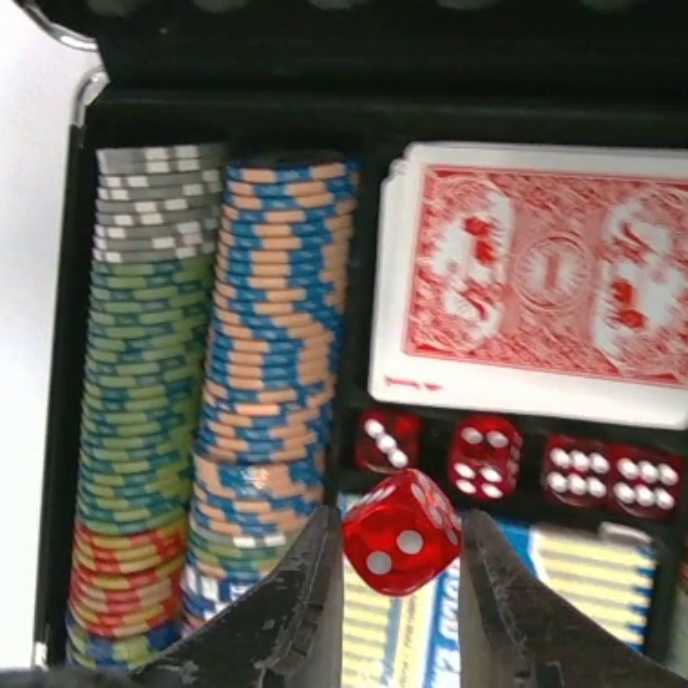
**Question:** Is the breadth of the red die at column 399, row 524 smaller than 1 cm?
**Answer:** no

**Question:** Depth reading at the red die at column 399, row 524 (centimetres)?
**Answer:** 14.1 cm from the camera.

